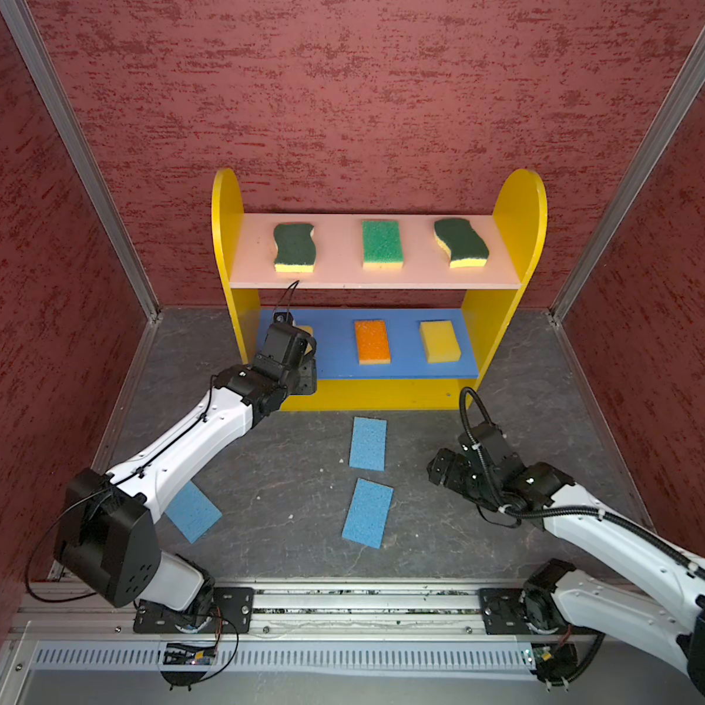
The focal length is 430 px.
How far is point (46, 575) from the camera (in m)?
0.844
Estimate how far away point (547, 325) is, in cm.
121.7
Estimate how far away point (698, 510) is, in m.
0.792
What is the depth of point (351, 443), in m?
0.959
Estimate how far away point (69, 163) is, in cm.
90.1
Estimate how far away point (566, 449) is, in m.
0.968
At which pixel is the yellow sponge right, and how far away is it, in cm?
(442, 344), 94.1 cm
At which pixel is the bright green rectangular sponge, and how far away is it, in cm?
(382, 249), 73.2 cm
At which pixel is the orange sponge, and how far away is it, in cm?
(372, 338), 95.9 cm
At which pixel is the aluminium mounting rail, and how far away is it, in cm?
(42, 609), 78.0 cm
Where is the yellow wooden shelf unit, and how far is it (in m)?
(226, 197), 0.652 m
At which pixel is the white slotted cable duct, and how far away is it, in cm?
(45, 655), 72.5 cm
